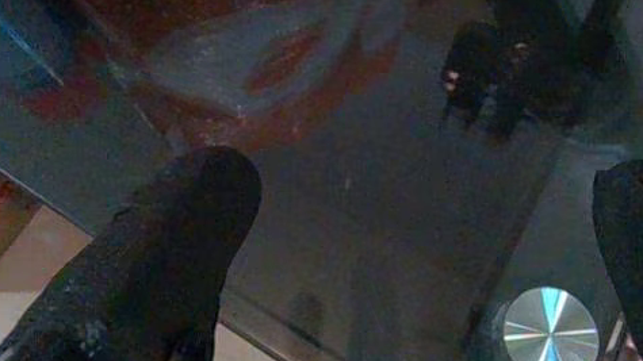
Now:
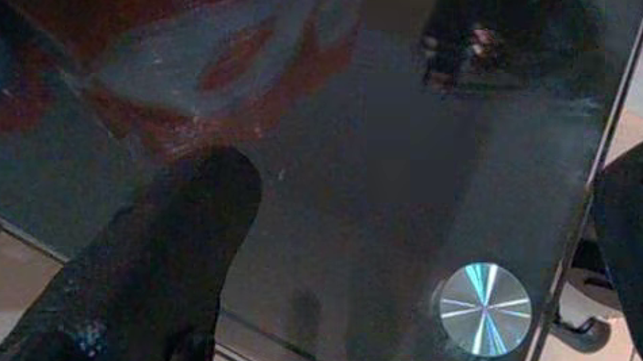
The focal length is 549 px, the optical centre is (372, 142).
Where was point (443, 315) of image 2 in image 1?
[506, 338]
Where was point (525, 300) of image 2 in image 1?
[593, 330]
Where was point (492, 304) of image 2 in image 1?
[558, 331]
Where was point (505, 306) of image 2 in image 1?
[572, 334]
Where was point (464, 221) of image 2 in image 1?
[531, 243]
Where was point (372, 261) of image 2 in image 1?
[436, 278]
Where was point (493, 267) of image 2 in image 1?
[562, 293]
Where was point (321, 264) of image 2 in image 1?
[384, 277]
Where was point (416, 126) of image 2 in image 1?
[484, 143]
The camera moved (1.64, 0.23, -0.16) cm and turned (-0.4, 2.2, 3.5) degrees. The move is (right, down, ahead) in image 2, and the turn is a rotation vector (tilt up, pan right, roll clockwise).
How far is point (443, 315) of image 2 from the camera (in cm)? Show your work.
In image 1: (506, 338)
Lens distortion: small
With the camera's turn undone = (506, 338) rotated by (0.4, -2.2, -3.5) degrees = (495, 324)
Disparity in x = 495 - 443 = 52 px
Pixels from centre = 495 - 372 = 123 px
Depth = (focal length * move right - pixels from centre * move ahead) / disparity = (549 * 1.64 - 123 * (-0.16)) / 52 = (900.36 - (-19.68)) / 52 = 920.04 / 52 = 17.7 cm
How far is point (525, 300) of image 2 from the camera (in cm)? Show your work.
In image 1: (593, 330)
Lens distortion: small
With the camera's turn undone = (593, 330) rotated by (0.4, -2.2, -3.5) degrees = (579, 310)
Disparity in x = 579 - 525 = 54 px
Pixels from centre = 579 - 372 = 207 px
Depth = (focal length * move right - pixels from centre * move ahead) / disparity = (549 * 1.64 - 207 * (-0.16)) / 54 = (900.36 - (-33.12)) / 54 = 933.48 / 54 = 17.3 cm
